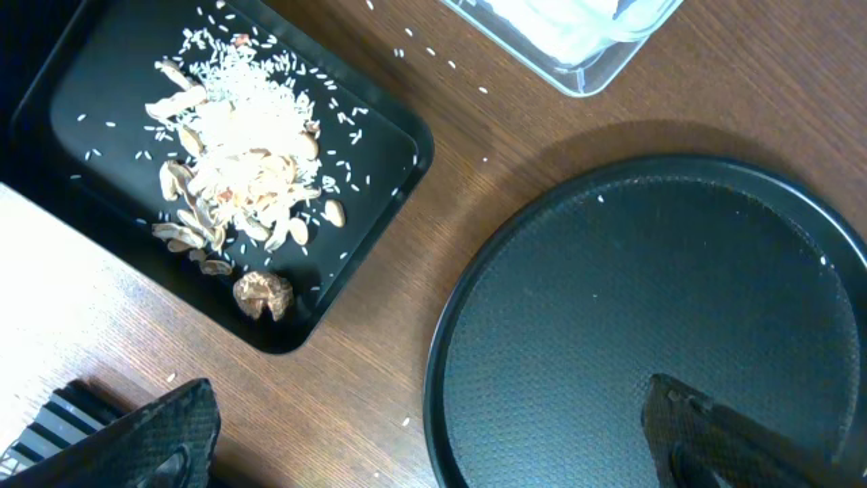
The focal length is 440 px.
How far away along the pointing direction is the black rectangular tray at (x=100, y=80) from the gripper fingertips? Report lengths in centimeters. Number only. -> 25.5
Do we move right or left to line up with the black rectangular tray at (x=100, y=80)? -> left
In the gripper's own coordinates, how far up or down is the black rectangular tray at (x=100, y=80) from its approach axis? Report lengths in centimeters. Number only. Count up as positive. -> 4.2
